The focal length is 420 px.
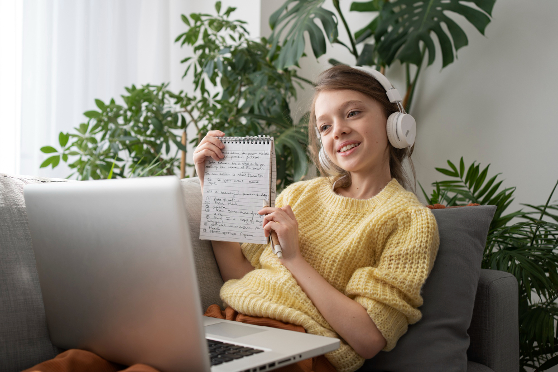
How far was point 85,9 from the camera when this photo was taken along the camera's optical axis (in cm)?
224

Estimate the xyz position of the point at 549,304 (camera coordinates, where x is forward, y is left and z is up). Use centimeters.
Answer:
(128, -82, -36)

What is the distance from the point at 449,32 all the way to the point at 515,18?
0.28 meters

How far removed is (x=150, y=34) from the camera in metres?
2.58

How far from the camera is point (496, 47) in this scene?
1908 mm

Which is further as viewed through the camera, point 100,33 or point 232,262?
point 100,33

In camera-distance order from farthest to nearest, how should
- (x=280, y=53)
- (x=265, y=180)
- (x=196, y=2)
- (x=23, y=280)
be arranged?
(x=196, y=2) > (x=280, y=53) > (x=265, y=180) > (x=23, y=280)

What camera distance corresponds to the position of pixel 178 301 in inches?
21.4

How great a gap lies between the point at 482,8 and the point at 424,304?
142 centimetres

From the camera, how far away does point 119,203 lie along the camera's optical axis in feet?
1.93

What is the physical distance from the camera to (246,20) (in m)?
2.65

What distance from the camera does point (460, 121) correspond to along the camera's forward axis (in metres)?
2.05

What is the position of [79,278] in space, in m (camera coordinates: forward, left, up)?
(0.67, 0.31, -0.15)

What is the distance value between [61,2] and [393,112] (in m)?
1.86

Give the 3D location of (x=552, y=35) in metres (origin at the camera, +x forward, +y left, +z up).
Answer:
(1.74, -1.12, 0.62)

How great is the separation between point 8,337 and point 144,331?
371 mm

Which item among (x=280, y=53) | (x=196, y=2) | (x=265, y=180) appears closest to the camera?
(x=265, y=180)

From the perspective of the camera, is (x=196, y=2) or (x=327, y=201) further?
(x=196, y=2)

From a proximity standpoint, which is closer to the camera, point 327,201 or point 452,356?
point 452,356

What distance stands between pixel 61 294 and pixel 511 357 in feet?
3.26

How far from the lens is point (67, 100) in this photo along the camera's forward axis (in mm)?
2195

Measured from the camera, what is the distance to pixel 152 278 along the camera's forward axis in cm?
56

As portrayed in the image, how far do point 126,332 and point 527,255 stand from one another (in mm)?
1205
